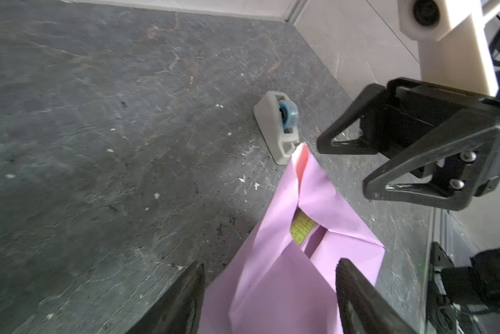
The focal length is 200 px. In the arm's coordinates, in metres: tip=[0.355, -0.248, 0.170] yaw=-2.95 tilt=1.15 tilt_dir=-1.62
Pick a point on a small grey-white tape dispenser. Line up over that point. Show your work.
Small grey-white tape dispenser: at (277, 126)
Spot straight below the gripper: (198, 297)
Offset right in the picture ≈ 0.078 m
Offset up in the picture ≈ 0.223 m
Picture right, in the arm's axes = (cos(yaw), sin(yaw)) = (cos(-2.95), sin(-2.95)) = (-0.982, -0.190)
Picture up, in the arm's axes = (-sin(yaw), cos(yaw)) = (0.190, -0.982)
Move = offset right · picture right + offset up · picture up = 0.078 · (-0.982, -0.190) + 0.223 · (0.190, -0.982) = (-0.034, -0.234) m
New position = tip + move = (0.355, -0.248) + (-0.034, -0.234) = (0.321, -0.482) m
Distance to move = √((-0.034)² + (-0.234)²) = 0.236 m
Lined up to begin with (within 0.02 m)? 0.236 ≥ 0.02, so no
